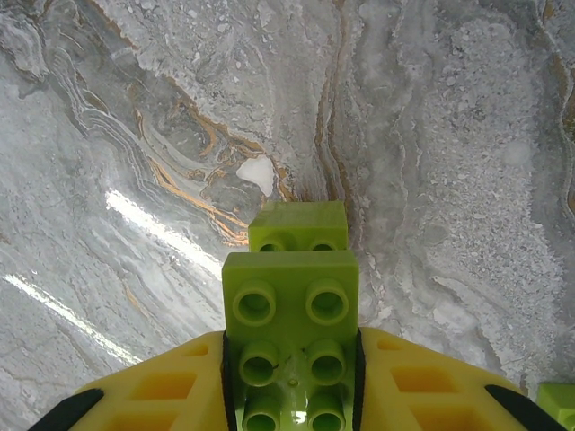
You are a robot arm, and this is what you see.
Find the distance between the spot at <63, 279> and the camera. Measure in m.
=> about 0.216 m
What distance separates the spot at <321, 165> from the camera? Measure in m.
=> about 0.180 m
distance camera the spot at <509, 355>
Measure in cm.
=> about 19.6 cm
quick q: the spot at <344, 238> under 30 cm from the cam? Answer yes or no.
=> yes
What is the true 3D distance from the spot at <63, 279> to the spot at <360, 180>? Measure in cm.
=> about 18.9 cm
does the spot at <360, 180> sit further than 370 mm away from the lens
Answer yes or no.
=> no
